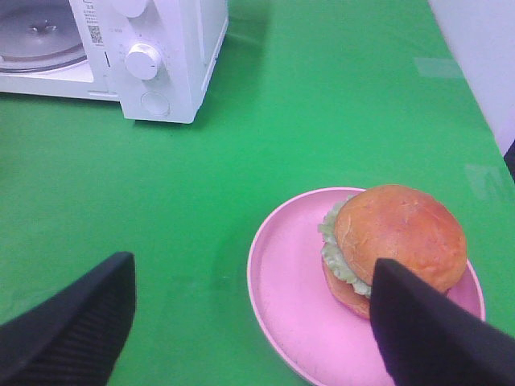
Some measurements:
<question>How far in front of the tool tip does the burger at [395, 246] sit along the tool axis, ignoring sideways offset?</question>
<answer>The burger at [395, 246]: 16.8 cm.</answer>
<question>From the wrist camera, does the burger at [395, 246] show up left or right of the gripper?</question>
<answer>From what I can see, right.</answer>
